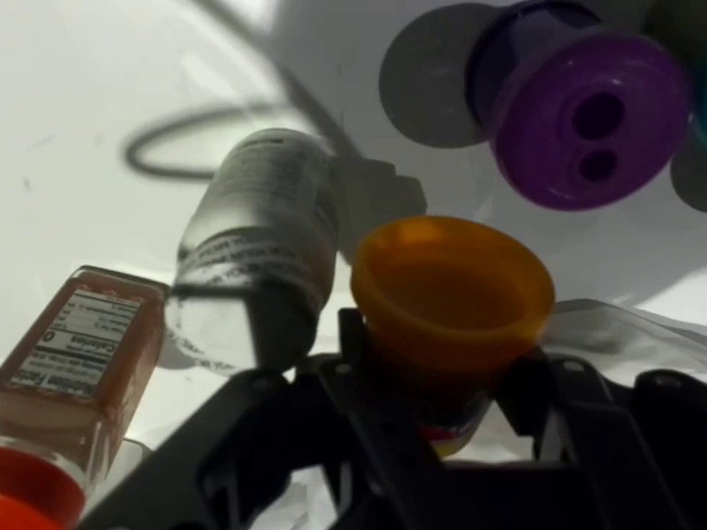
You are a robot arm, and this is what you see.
How far is the orange-lidded pot from where the picture was taken, in millimetres? Answer in JSON.
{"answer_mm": 150}
How wide should I open the fingers to get around the orange-lidded pot, in millimetres? Answer in JSON.
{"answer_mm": 47}
What's the depth of the red-capped bottle in this frame, in millimetres? Answer in JSON.
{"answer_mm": 189}
What's the as-the-crow-flies distance from the red-capped bottle at pixel (60,368) to the orange-lidded pot at pixel (453,283), in millimetres? Answer in JSON.
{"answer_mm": 138}
